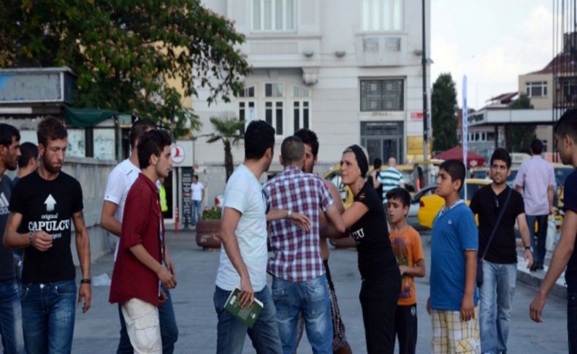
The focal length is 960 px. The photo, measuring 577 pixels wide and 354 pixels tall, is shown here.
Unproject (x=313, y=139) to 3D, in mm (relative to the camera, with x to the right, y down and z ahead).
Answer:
(210, -310, 7957)

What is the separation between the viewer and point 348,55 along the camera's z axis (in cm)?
4106

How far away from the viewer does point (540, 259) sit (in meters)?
15.5

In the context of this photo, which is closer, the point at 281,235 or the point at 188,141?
the point at 281,235

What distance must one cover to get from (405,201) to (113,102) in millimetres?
16216

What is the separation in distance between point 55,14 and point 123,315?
55.0ft

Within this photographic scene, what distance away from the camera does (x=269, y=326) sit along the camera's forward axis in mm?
6488

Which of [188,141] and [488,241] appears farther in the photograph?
[188,141]

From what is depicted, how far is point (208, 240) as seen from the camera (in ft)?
72.1

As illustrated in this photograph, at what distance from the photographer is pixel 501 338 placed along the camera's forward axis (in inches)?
354

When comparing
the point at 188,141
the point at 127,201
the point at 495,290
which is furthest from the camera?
the point at 188,141

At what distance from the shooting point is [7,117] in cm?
1980

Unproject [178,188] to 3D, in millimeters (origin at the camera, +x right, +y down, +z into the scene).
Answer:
(-4318, 459, 37562)

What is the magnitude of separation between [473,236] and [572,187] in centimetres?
160

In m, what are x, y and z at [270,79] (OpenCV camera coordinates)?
(-0.78, -4.21, 41.47)

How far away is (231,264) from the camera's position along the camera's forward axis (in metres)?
6.28

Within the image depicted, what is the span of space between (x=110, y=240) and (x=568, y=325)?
1685 centimetres

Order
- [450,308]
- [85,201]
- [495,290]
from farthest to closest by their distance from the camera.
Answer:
1. [85,201]
2. [495,290]
3. [450,308]

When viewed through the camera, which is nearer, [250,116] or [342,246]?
[342,246]

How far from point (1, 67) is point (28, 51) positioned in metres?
0.75

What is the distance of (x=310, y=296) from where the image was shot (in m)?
6.93

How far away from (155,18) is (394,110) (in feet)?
61.1

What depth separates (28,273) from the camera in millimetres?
6383
